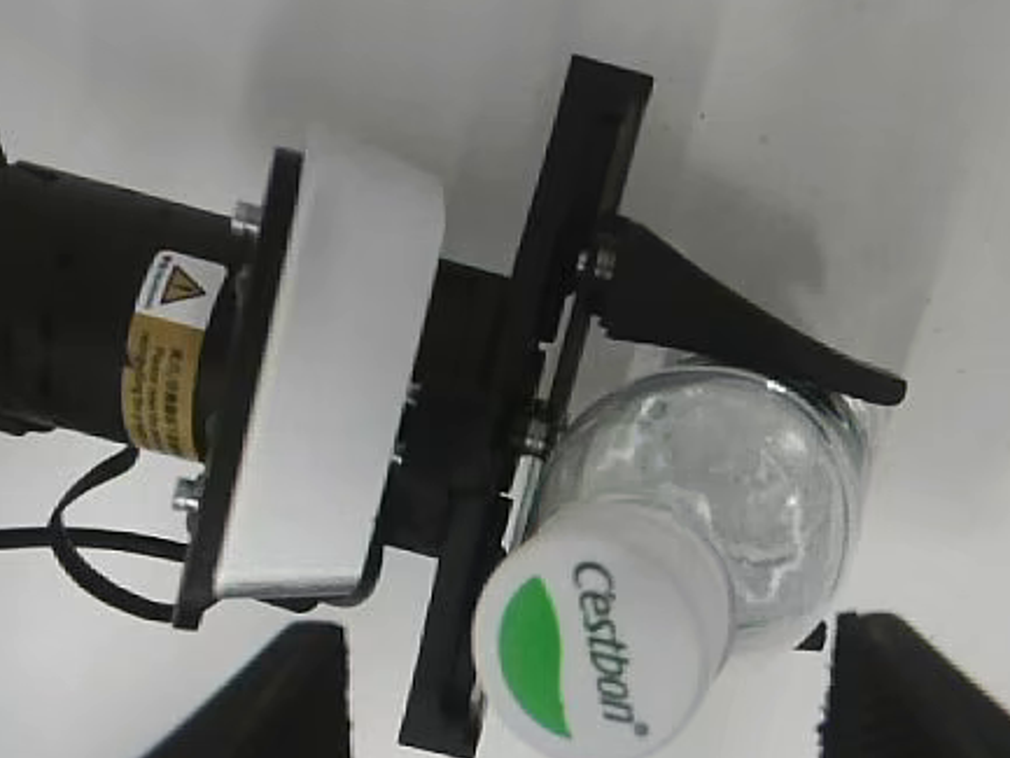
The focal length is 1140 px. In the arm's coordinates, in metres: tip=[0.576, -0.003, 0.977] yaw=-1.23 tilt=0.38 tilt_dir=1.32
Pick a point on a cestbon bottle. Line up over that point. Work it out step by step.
Cestbon bottle: at (749, 493)
Going straight down, the gripper lands at: (643, 629)
Error right in the picture ≈ 0.003 m
Error up in the picture ≈ 0.002 m
Picture right, in the arm's axes = (cos(yaw), sin(yaw)) = (cos(-1.23), sin(-1.23)) = (0.334, -0.942)
Picture up, in the arm's axes = (-sin(yaw), cos(yaw)) = (0.942, 0.334)
Move = error right × picture right + error up × picture up = 0.003 × (0.334, -0.942) + 0.002 × (0.942, 0.334) = (0.003, -0.002) m
Goal = tip + move = (0.576, -0.003) + (0.003, -0.002) = (0.579, -0.005) m
Length of the move = √(0.003² + (-0.002)²) = 0.004 m
Lined up before moving (within 0.02 m)? 0.004 < 0.02, so yes
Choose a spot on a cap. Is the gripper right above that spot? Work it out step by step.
Cap: at (593, 635)
Going straight down, the gripper lands at: (643, 629)
Error right in the picture ≈ -0.007 m
Error up in the picture ≈ -0.001 m
Picture right, in the arm's axes = (cos(yaw), sin(yaw)) = (cos(-1.23), sin(-1.23)) = (0.334, -0.942)
Picture up, in the arm's axes = (-sin(yaw), cos(yaw)) = (0.942, 0.334)
Move = error right × picture right + error up × picture up = -0.007 × (0.334, -0.942) + (-0.001) × (0.942, 0.334) = (-0.003, 0.006) m
Goal = tip + move = (0.576, -0.003) + (-0.003, 0.006) = (0.573, 0.003) m
Length of the move = √((-0.003)² + 0.006²) = 0.007 m
Lined up (within 0.02 m)? 0.007 < 0.02, so yes
